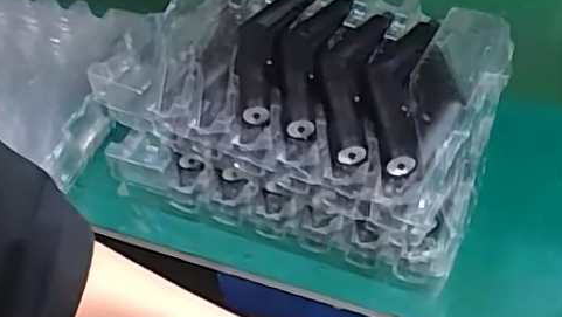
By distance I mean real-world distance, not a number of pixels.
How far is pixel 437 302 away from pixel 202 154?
0.937ft

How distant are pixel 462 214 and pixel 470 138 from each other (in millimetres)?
81

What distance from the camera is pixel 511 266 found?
0.704m

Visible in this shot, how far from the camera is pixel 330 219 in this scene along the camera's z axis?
66.7cm

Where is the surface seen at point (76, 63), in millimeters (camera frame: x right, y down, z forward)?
(-281, -131, 933)

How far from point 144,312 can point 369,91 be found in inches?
15.83

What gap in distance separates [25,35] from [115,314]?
0.642 meters

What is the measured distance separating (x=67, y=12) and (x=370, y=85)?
456 millimetres

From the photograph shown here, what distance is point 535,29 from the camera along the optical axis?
95.9 centimetres

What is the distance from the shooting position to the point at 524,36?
95.7 centimetres

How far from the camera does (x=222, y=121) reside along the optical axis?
0.673 metres

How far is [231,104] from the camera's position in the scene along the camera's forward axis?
698mm

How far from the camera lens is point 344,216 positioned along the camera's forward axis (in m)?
0.654

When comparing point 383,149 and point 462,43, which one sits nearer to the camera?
point 383,149

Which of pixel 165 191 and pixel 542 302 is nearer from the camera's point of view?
pixel 542 302

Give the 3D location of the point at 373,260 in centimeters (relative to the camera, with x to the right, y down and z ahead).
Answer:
(9.4, 10.3, 67.8)

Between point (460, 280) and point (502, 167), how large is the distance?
15.7 cm

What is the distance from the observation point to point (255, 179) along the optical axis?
27.25 inches

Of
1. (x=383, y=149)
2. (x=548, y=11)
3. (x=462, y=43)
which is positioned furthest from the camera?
(x=548, y=11)

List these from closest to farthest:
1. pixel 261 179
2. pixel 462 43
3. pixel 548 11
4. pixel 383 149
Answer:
pixel 383 149
pixel 261 179
pixel 462 43
pixel 548 11

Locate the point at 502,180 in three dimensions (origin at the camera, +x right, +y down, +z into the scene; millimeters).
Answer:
(259, 26, 766)

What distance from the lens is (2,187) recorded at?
1.140 feet

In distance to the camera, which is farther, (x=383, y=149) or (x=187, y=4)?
(x=187, y=4)
